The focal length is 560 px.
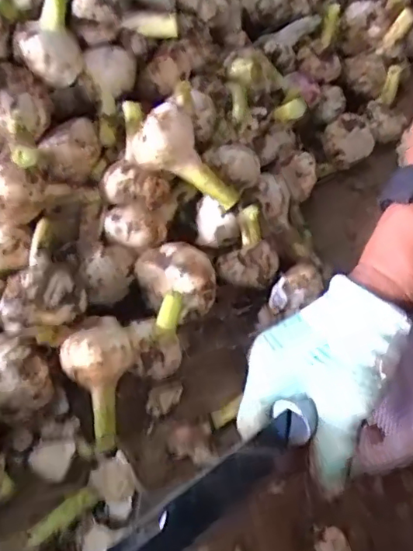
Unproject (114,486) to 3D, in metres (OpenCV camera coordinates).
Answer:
(-0.064, 0.146, 0.377)

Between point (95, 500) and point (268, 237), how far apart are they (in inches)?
9.82

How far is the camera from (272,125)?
19.65 inches

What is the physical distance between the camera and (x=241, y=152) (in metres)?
0.456

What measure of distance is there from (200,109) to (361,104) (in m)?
0.245

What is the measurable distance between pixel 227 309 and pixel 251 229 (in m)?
0.071

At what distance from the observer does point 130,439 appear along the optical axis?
395mm

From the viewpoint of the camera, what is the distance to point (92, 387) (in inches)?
14.87

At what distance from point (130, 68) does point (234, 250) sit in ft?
0.558

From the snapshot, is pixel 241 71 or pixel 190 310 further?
pixel 241 71

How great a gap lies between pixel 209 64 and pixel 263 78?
5.1cm

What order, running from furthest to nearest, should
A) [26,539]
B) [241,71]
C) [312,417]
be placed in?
1. [241,71]
2. [26,539]
3. [312,417]

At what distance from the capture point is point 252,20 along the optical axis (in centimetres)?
61.5

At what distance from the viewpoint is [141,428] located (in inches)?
16.16

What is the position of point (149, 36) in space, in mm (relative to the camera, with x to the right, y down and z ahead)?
(-46, -194, 473)

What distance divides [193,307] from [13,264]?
14.5cm

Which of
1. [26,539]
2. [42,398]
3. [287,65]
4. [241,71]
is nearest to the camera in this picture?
[26,539]

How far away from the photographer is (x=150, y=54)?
1.580 feet

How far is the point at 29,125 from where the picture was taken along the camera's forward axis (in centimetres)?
43.0

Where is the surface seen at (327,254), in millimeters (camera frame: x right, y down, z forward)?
(116, -20, 531)

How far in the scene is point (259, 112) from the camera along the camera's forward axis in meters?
0.509

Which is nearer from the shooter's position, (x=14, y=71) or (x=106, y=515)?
(x=106, y=515)

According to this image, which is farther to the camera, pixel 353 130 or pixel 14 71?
pixel 353 130
